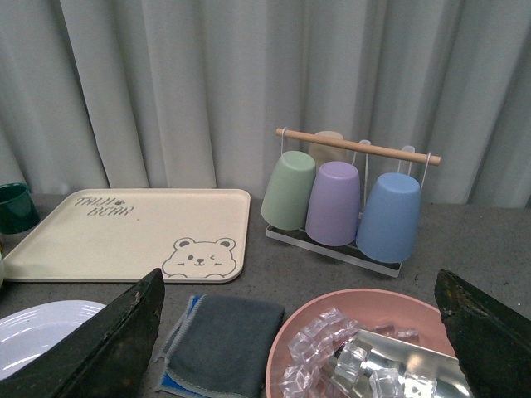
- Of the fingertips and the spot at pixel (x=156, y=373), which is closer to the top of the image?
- The fingertips
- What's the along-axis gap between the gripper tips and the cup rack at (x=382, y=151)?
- 38.5cm
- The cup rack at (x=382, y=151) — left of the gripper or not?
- No
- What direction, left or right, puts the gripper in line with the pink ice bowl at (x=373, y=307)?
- Right
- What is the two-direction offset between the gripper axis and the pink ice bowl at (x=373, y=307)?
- Right 10.5cm and down 19.9cm
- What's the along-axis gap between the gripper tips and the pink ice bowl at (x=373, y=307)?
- 17.0cm
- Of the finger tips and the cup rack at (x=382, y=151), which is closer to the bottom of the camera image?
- The finger tips
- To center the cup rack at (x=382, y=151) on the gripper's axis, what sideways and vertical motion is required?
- Right 16.2cm and down 10.8cm
